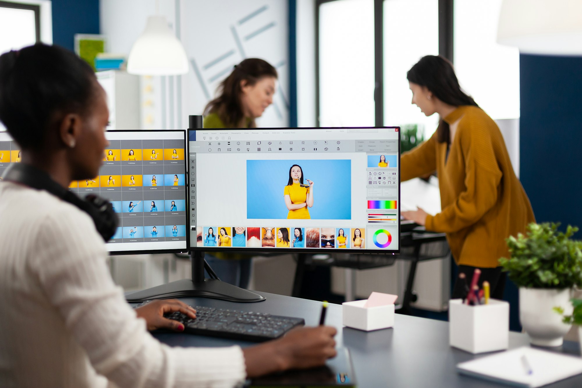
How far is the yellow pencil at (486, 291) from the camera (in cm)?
106.5
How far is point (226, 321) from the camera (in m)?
1.199
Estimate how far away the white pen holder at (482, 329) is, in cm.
106.2
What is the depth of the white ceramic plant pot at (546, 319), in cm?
106.6
